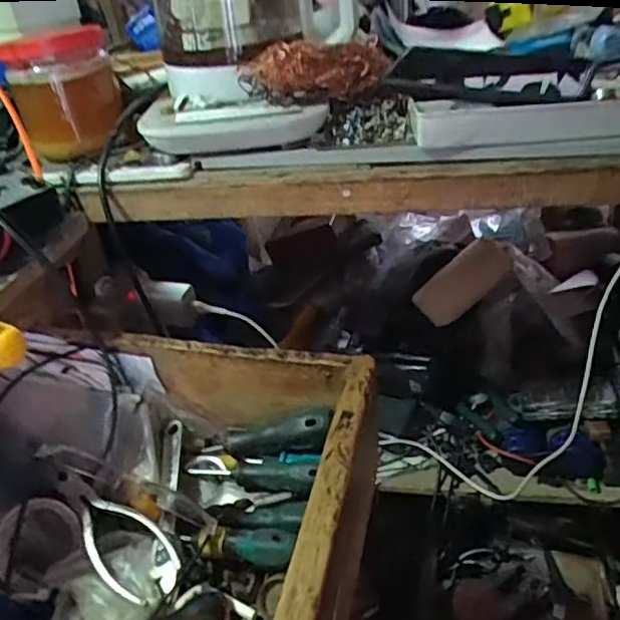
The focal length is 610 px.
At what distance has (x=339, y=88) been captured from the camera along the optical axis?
1.672 ft

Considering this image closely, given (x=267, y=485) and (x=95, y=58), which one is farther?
(x=95, y=58)

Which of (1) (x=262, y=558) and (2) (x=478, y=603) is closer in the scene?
(1) (x=262, y=558)

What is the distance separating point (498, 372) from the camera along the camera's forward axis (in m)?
0.739

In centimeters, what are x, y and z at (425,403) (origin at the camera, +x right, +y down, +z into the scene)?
(13.9, 11.3, 73.4)

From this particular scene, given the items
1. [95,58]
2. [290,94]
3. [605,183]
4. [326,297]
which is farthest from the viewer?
[326,297]

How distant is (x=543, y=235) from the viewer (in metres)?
0.845

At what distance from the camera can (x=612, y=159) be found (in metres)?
0.448

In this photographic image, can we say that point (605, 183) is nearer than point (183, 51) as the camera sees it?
Yes

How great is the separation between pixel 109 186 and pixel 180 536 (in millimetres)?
293

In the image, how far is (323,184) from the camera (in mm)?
485

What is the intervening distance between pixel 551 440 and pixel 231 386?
15.75 inches

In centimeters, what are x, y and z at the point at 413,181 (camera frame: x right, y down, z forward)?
(8.1, -10.0, 47.4)

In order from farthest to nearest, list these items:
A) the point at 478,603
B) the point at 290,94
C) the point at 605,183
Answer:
the point at 478,603 → the point at 290,94 → the point at 605,183

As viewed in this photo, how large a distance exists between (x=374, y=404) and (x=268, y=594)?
0.358 m

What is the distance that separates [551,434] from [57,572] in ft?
1.718

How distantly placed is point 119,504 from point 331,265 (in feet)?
1.749

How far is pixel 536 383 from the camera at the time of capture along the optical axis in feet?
2.411

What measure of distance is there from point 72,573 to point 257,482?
137 millimetres

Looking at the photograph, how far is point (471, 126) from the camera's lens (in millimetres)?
458

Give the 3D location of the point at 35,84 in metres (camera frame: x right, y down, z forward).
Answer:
(-0.240, -0.197, 0.533)

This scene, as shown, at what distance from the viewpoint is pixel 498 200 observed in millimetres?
477

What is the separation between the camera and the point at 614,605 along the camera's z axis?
0.773 metres
